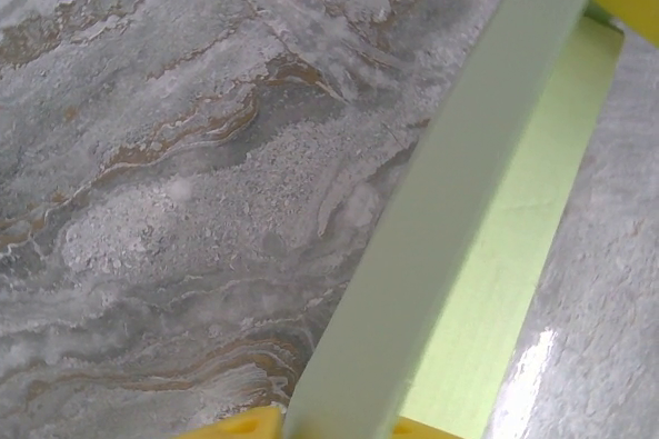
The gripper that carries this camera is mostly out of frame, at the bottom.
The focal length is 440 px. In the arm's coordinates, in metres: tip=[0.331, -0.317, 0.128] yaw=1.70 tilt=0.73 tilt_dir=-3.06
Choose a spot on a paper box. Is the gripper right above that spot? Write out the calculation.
Paper box: at (437, 221)
Where the gripper would land: (315, 430)
Offset right in the picture ≈ 0.022 m
Offset up in the picture ≈ 0.038 m
Picture right, in the arm's axes = (cos(yaw), sin(yaw)) = (cos(1.70), sin(1.70)) = (-0.129, 0.992)
Picture up, in the arm's axes = (-sin(yaw), cos(yaw)) = (-0.992, -0.129)
Move = offset right × picture right + offset up × picture up = 0.022 × (-0.129, 0.992) + 0.038 × (-0.992, -0.129) = (-0.041, 0.017) m
Goal = tip + move = (0.331, -0.317) + (-0.041, 0.017) = (0.290, -0.300) m
Length of the move = √((-0.041)² + 0.017²) = 0.044 m
Lined up (within 0.02 m)? 0.044 ≥ 0.02, so no
